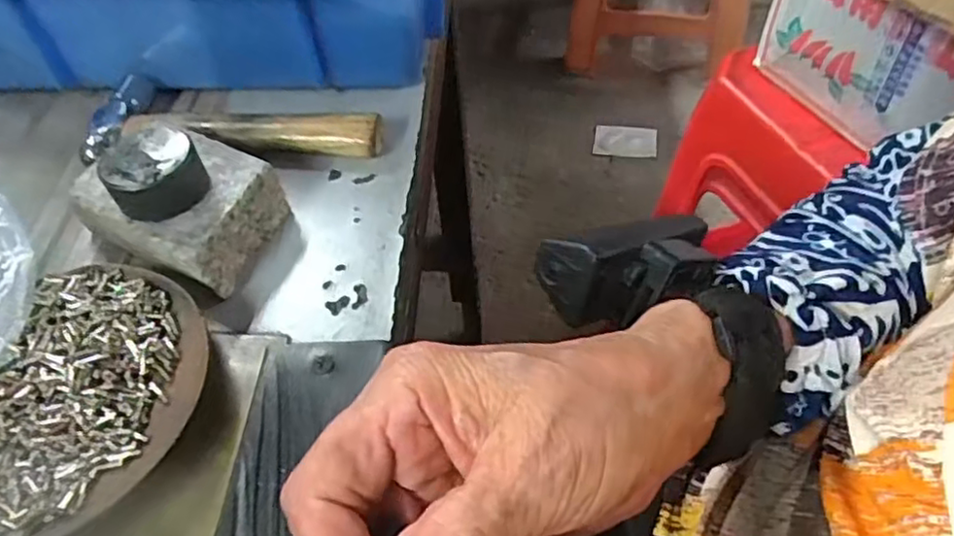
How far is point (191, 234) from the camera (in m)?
0.28
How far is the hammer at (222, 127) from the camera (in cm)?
34.6
